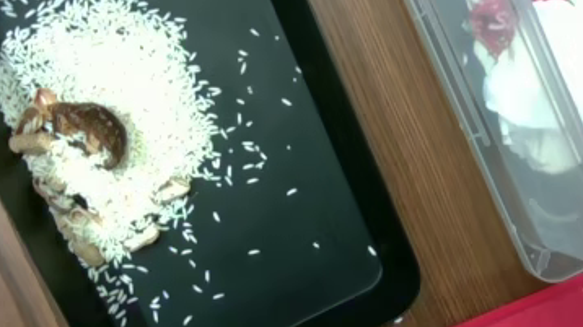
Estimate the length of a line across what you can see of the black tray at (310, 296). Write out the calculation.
Real span ≈ 19.2 cm
Opposite edges: (9, 209), (326, 50)
Apparent span = sqrt((326 - 9)^2 + (209 - 50)^2) = 355 px
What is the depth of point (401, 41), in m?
0.339
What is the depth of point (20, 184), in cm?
28.8
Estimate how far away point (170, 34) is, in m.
0.310
